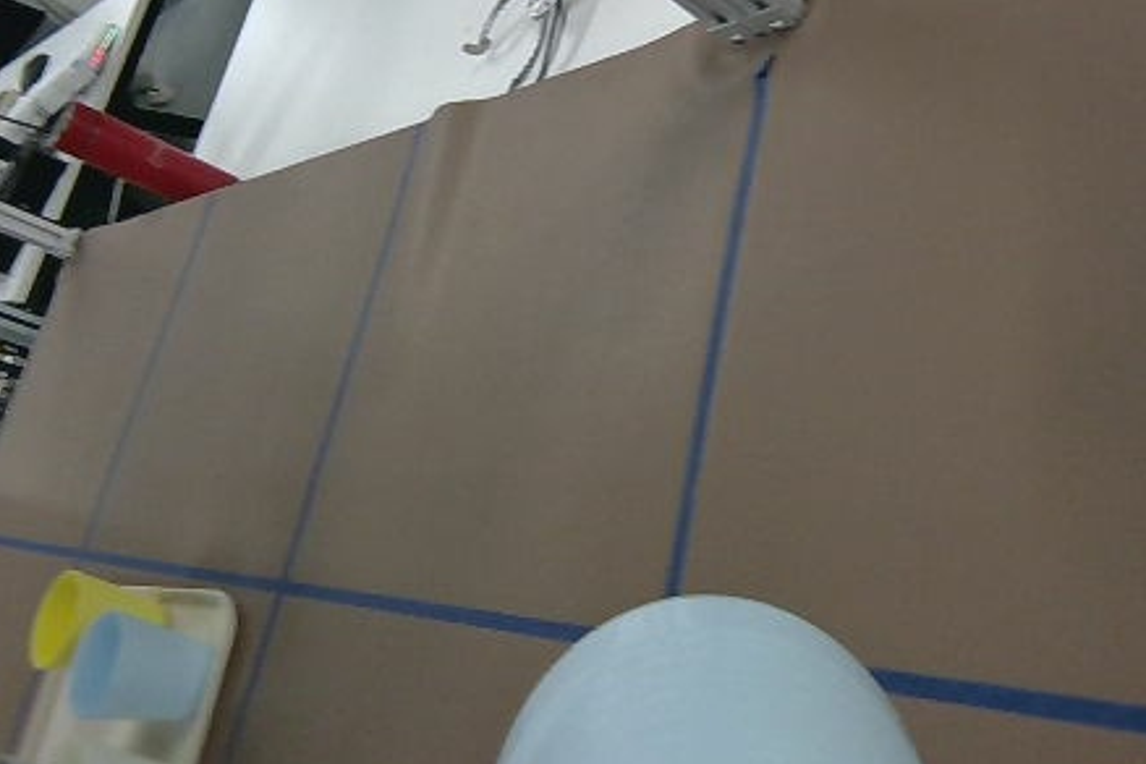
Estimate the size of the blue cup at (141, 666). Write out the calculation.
Actual size ~ 10.2 cm
Edge pixels: (71, 664), (210, 669)
Apparent size = sqrt((210 - 71)**2 + (669 - 664)**2) = 139 px
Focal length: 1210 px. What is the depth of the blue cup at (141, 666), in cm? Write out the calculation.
Distance = focal length * actual size / apparent size = 1210 * 10.2 / 139 = 88.8 cm
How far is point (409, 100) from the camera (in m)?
1.316
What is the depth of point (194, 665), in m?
0.908
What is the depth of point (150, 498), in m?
1.134
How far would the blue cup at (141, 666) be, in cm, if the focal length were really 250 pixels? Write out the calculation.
Distance = focal length * actual size / apparent size = 250 * 10.2 / 139 = 18.3 cm
